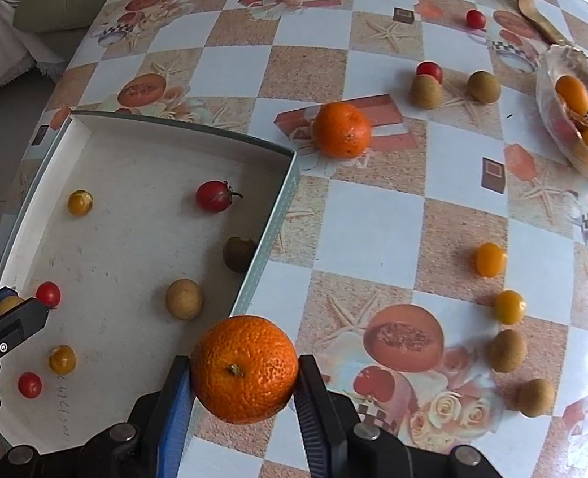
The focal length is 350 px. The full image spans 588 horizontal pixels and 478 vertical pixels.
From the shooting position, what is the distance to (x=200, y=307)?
0.681ft

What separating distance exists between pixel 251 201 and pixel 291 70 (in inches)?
4.94

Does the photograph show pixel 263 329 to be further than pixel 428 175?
No

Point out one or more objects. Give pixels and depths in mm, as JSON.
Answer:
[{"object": "counter", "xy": [364, 244], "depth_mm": 223}, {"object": "orange mandarin", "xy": [244, 369], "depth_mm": 96}]

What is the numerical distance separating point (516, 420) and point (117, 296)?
300 mm

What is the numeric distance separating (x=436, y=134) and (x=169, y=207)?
0.677ft

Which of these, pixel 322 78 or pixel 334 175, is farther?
pixel 322 78

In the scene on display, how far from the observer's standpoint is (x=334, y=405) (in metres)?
0.082

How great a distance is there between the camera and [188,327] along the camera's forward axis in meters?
0.217

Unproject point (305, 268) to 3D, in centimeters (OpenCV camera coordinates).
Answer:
(0.7, 1.9, 22.4)

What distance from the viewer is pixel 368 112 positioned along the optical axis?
0.819ft

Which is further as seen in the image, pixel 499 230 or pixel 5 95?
pixel 5 95

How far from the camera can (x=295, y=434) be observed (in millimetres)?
195

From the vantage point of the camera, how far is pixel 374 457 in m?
0.062

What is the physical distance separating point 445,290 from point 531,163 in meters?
0.133

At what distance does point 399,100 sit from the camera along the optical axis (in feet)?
0.820

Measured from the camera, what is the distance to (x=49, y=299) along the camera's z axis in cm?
21.8

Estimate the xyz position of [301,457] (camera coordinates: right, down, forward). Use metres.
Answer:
(0.009, 0.137, 0.190)
